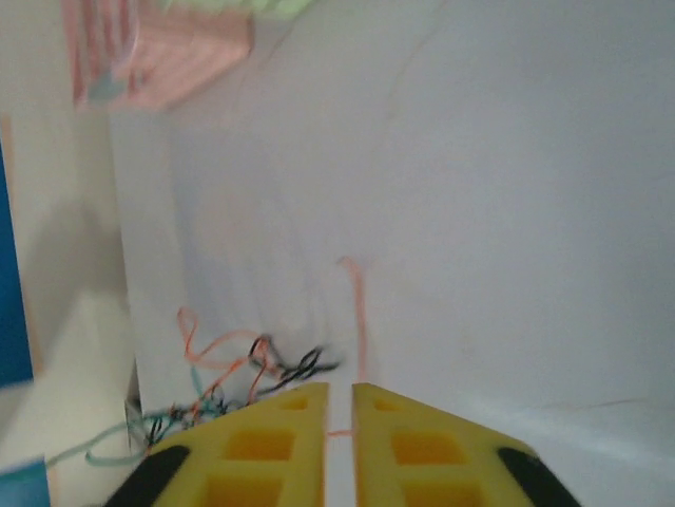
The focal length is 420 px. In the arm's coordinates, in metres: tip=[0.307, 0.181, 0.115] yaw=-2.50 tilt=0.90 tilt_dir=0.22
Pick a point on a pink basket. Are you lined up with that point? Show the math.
Pink basket: at (139, 55)
Spot straight below the gripper: (543, 315)
Error right in the picture: about -0.227 m
Error up in the picture: about 0.134 m
Picture right, in the arm's axes = (cos(yaw), sin(yaw)) = (cos(-2.50), sin(-2.50)) = (-0.801, -0.598)
Picture up, in the arm's axes = (-sin(yaw), cos(yaw)) = (0.598, -0.801)
Move = error right * picture right + error up * picture up = -0.227 * (-0.801, -0.598) + 0.134 * (0.598, -0.801) = (0.262, 0.028) m
Target = tip + move = (0.307, 0.181) + (0.262, 0.028) = (0.569, 0.209) m
Length of the move = sqrt(0.262^2 + 0.028^2) = 0.263 m
Lined up (within 0.02 m)? 0.263 >= 0.02, so no
